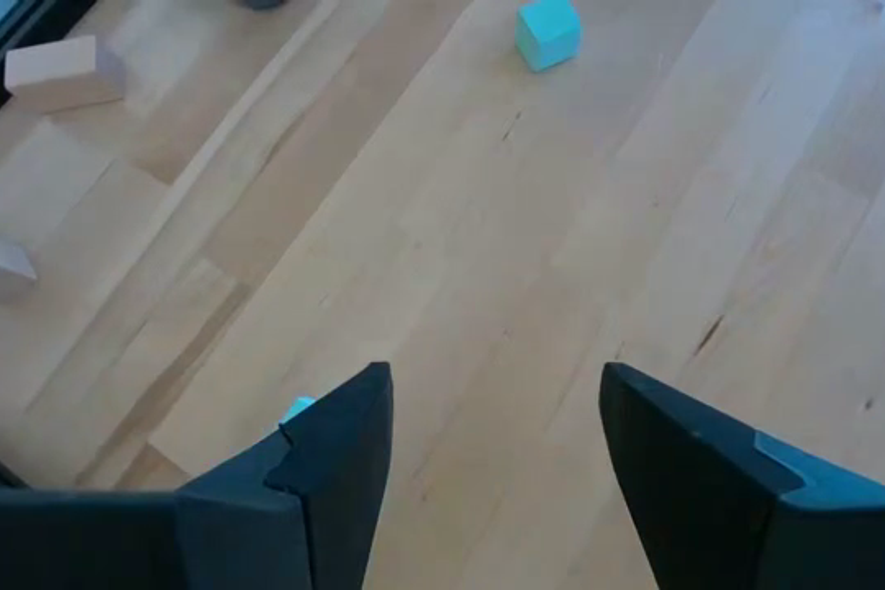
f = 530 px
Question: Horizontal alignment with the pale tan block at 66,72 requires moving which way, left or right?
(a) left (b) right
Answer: a

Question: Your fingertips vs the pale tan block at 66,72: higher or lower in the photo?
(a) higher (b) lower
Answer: b

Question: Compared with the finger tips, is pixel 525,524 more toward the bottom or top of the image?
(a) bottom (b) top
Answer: a

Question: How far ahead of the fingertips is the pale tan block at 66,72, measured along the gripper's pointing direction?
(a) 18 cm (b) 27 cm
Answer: b

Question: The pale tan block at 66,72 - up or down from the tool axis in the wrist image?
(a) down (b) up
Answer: b

